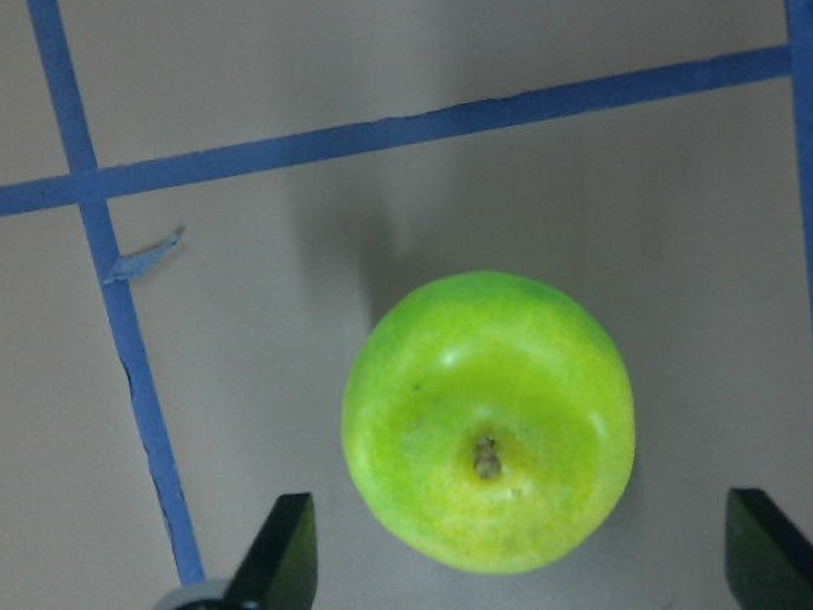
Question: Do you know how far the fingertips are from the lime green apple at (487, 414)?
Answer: Close to 0.022 m.

